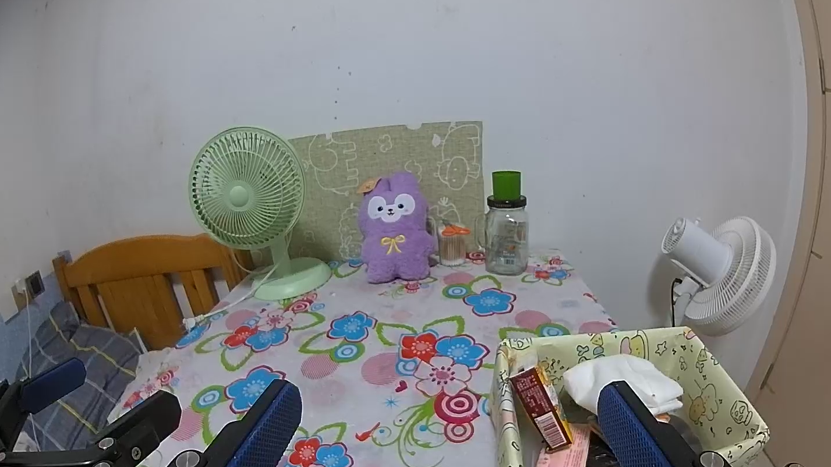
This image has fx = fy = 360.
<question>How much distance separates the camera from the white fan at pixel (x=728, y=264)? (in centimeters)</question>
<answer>About 60.6 cm.</answer>
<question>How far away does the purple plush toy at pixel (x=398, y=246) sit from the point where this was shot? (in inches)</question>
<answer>About 25.4 in.</answer>
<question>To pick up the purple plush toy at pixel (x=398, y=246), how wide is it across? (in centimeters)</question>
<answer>About 12.7 cm.</answer>
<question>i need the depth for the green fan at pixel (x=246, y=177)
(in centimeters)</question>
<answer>About 49.5 cm.</answer>
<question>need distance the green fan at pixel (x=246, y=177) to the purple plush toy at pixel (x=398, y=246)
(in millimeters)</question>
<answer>About 297 mm.</answer>
